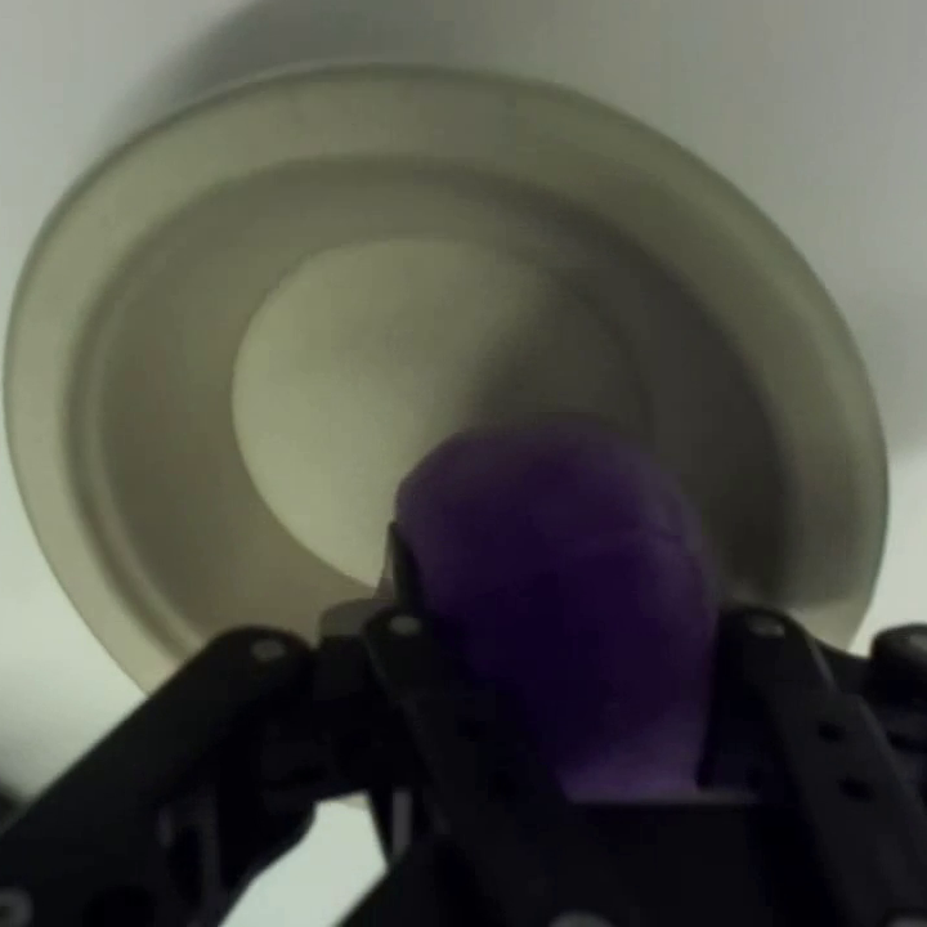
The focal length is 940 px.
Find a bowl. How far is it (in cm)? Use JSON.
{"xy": [397, 252], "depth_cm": 17.6}
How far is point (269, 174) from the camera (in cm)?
14.6
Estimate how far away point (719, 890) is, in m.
0.09
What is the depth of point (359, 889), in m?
0.30
